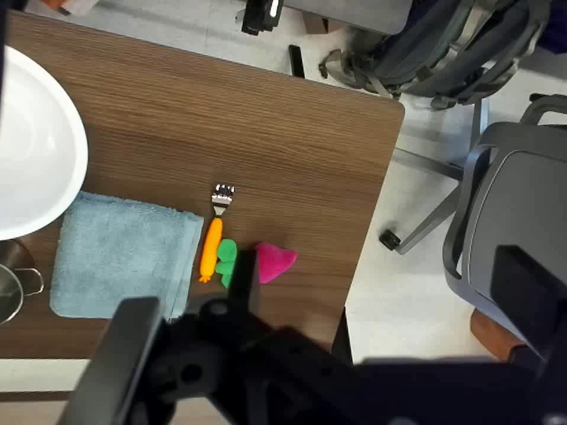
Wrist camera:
Operator: Tell me the distance from the viewpoint to the orange-handled fork @ (211, 248).
Robot: 599 millimeters.
Operator: Depth of the basin @ (32, 136) from the viewer?
Robot: 501 millimeters.
Operator: Need depth of the grey chair @ (563, 213) from the camera.
Robot: 805 millimeters.
Operator: Give me the range from the camera to point (486, 367).
Robot: 93 millimeters.
Operator: Which of these is closer to the viewer: point (275, 37) or point (390, 405)?
Robot: Point (390, 405).
Operator: does the camera sit more than 3000 millimeters from point (371, 87)
Answer yes or no.
Robot: No.
